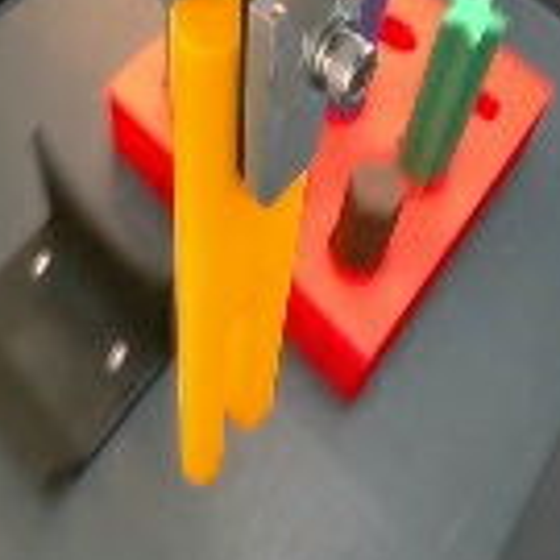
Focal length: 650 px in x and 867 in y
the point at (541, 47) depth:
58.0cm
the point at (238, 504) depth from viewpoint:
39.2cm
depth of the point at (474, 250):
48.6cm
depth reading for the point at (246, 43):
12.4cm
the point at (553, 499) distance to camera:
40.1cm
straight-line distance the point at (246, 43) to the point at (238, 504):
30.1cm
the point at (105, 259) depth from viewpoint:
40.4cm
